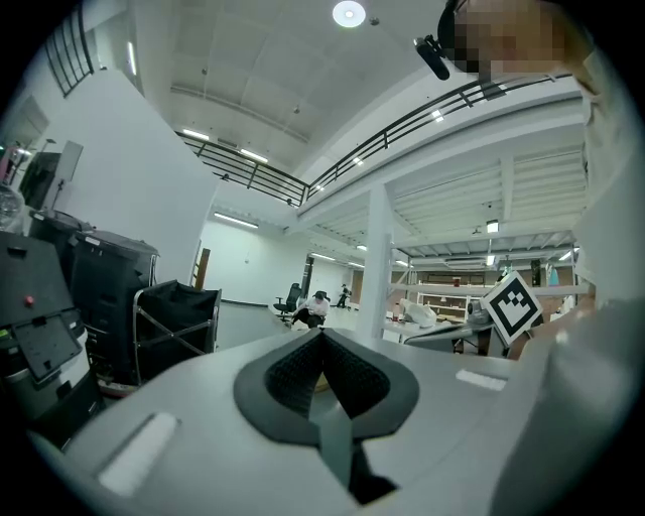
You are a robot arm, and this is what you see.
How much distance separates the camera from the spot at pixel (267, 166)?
3.38 m
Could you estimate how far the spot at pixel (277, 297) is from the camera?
4.17 m
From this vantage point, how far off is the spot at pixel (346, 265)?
5.62 m
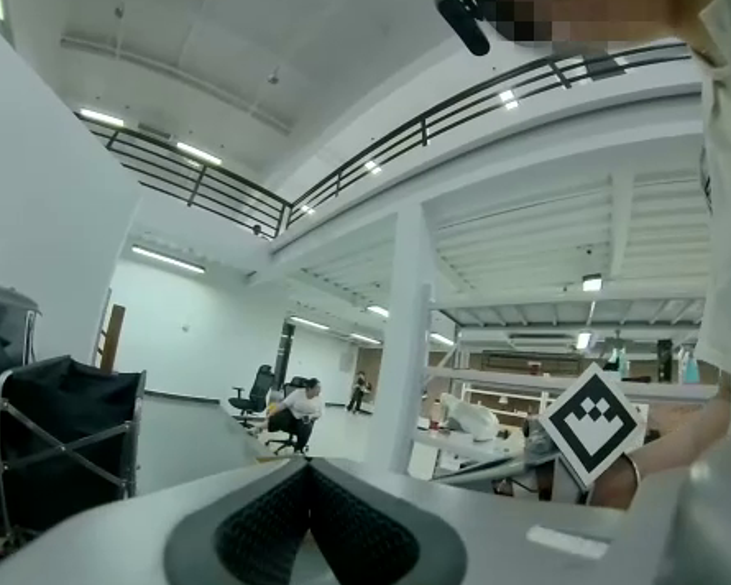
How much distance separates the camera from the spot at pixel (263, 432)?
3.22 m
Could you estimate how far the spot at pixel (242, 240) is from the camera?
3.32 m
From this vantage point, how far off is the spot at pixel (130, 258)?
2.89 m
